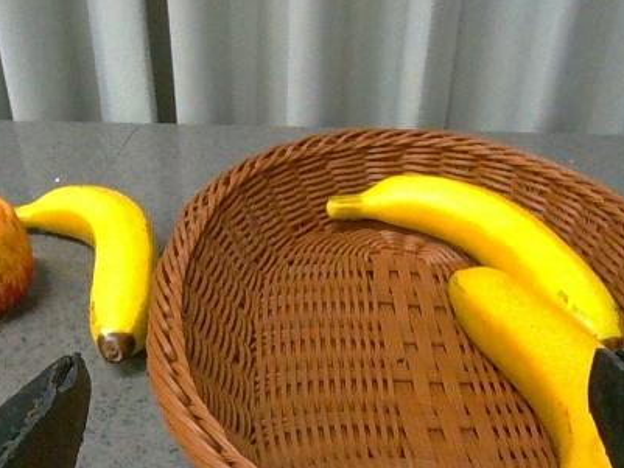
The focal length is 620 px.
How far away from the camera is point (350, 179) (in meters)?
0.436

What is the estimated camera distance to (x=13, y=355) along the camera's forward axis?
32.5cm

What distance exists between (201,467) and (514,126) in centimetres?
58.4

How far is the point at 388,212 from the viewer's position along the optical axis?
1.345 ft

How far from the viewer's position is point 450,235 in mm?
399

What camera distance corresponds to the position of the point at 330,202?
1.364ft

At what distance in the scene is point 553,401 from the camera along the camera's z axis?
25.9 cm

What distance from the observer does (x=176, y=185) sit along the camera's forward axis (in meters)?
0.510

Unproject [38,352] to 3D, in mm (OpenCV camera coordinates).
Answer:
(-149, 65, 328)

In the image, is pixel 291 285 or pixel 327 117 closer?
pixel 291 285

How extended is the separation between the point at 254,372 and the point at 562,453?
141mm

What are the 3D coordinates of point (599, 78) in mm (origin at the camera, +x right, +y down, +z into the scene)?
(299, -163, 662)

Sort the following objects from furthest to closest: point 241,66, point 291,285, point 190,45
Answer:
1. point 241,66
2. point 190,45
3. point 291,285

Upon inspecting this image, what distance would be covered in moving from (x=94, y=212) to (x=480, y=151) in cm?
26.0

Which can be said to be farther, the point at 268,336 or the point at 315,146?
the point at 315,146

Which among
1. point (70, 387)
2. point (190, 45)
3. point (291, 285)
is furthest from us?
point (190, 45)

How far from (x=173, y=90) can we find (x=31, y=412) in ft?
1.967

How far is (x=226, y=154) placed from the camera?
57.2 cm

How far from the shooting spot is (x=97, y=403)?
300 millimetres

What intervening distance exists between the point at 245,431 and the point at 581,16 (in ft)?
1.773

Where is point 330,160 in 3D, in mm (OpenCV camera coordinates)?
(12, -50, 429)

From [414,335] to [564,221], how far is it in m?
0.126

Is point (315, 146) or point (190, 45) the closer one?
point (315, 146)
